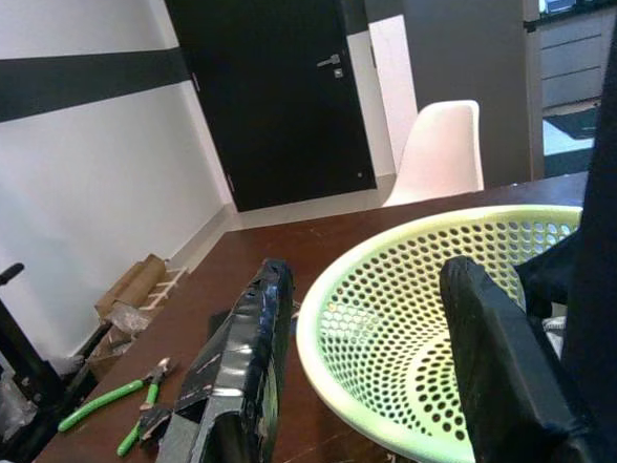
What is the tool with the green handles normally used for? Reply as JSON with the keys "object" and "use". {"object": "green-handled pliers or cutters", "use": "gripping or cutting things such as wire"}
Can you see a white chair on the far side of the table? Yes, there is a white chair on the far side of the table.
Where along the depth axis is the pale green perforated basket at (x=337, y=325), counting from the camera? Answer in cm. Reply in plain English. I'd say 36.7 centimetres.
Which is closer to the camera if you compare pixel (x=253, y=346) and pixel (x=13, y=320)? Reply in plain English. Pixel (x=253, y=346) is nearer.
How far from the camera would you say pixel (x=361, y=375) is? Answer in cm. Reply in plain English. About 35.1 centimetres.
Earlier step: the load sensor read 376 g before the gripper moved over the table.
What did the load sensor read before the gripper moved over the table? The load sensor read 376 g.
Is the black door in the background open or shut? The black door is shut.
